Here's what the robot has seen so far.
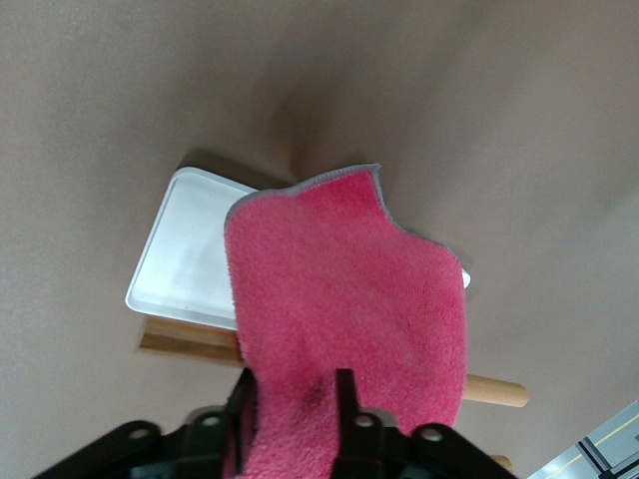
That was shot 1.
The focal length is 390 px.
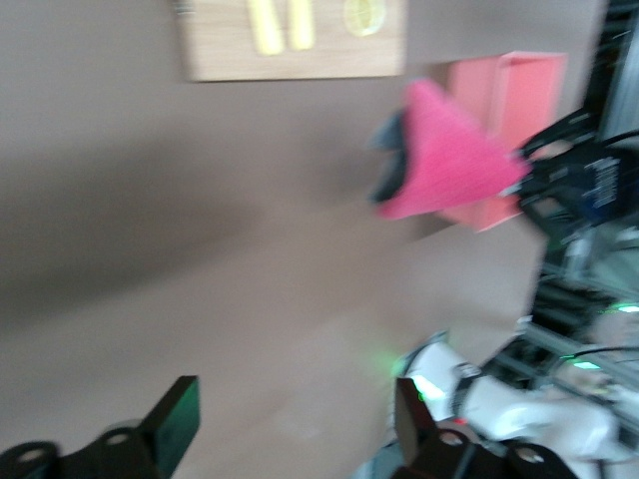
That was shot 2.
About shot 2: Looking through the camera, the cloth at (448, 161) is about 34 centimetres away.
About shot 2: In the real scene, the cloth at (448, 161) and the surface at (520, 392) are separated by 70 centimetres, point to point.
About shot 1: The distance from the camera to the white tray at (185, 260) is 24 centimetres.
